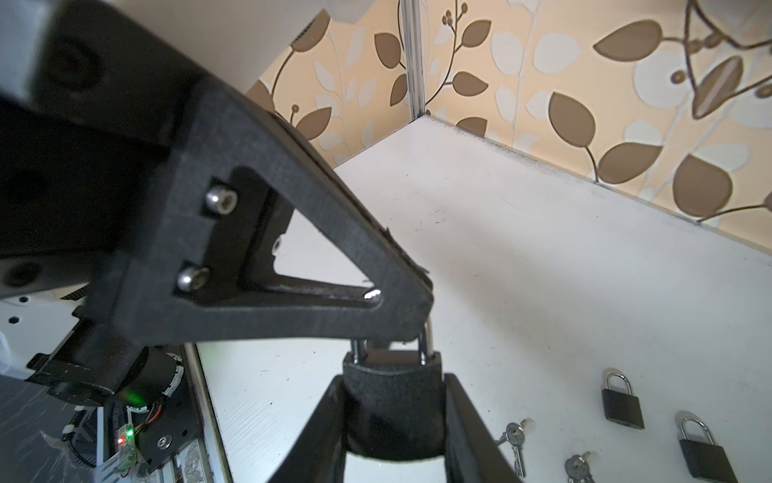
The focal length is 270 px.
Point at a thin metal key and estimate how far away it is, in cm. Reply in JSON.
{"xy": [577, 467], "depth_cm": 27.2}
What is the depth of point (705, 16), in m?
0.347
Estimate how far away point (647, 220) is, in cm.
45.5
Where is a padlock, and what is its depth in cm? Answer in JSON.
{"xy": [620, 405], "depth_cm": 29.4}
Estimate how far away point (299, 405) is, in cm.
34.5
